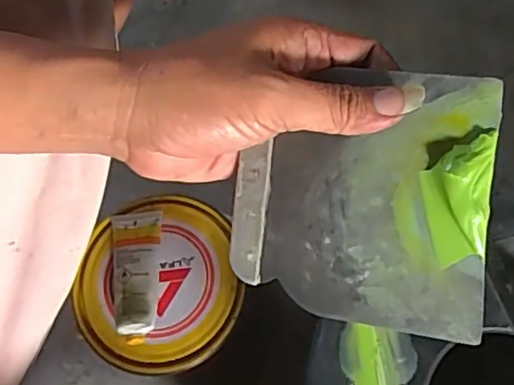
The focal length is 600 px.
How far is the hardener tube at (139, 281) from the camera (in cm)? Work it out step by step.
Opposite edges: (136, 211), (136, 336)
True span ≈ 10.5 cm
Span in pixels = 336 − 211 = 125 px
Distance = focal length × true span ÷ span in pixels = 600 × 10.5 ÷ 125 = 50.4 cm
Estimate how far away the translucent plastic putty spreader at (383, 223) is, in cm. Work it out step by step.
Opposite edges: (366, 69), (366, 325)
True span ≈ 12.0 cm
Span in pixels = 325 − 69 = 256 px
Distance = focal length × true span ÷ span in pixels = 600 × 12.0 ÷ 256 = 28.1 cm
